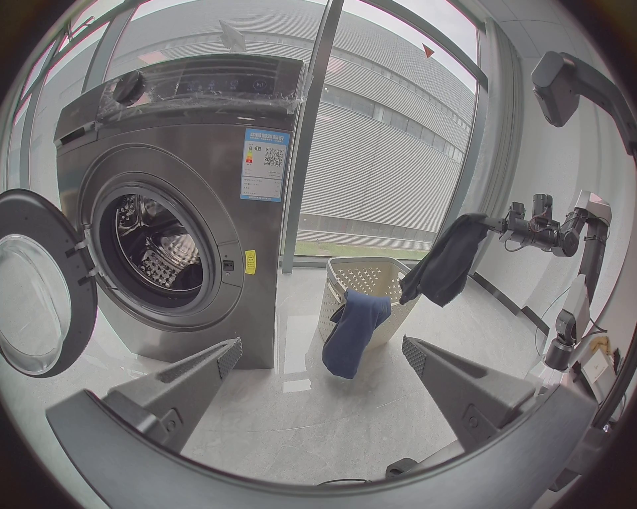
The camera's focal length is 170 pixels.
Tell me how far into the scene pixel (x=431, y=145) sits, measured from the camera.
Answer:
Looks like 40.7 in.
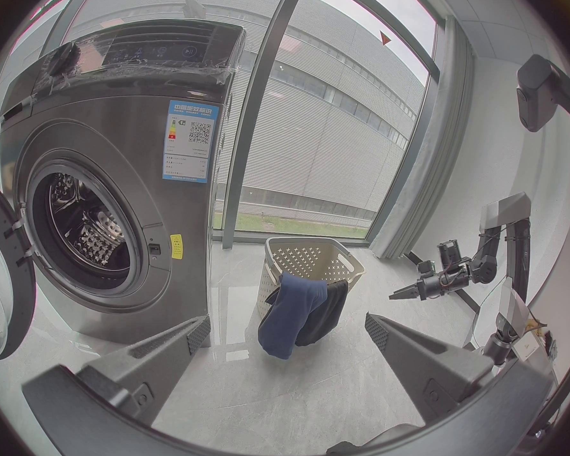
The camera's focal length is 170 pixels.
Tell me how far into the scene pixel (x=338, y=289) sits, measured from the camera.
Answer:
Looks like 20.9 in.
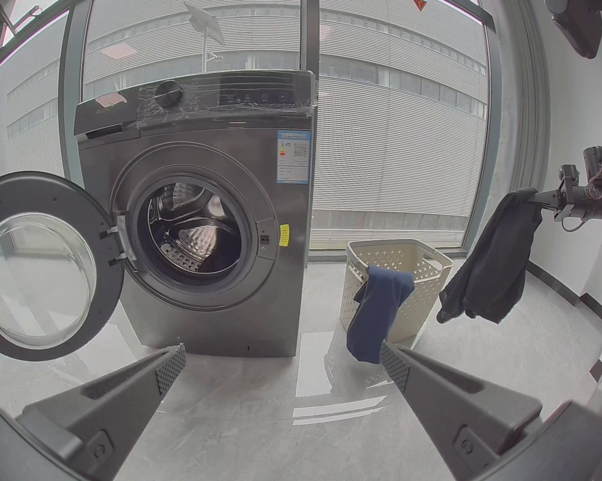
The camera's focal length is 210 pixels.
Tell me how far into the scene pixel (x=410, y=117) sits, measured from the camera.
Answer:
Looks like 44.2 in.
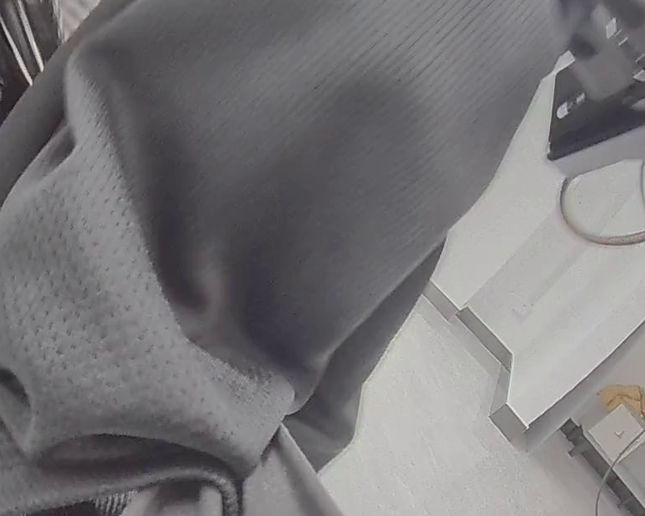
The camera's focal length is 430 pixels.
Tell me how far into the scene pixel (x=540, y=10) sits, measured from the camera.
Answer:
Looks like 3.2 in.
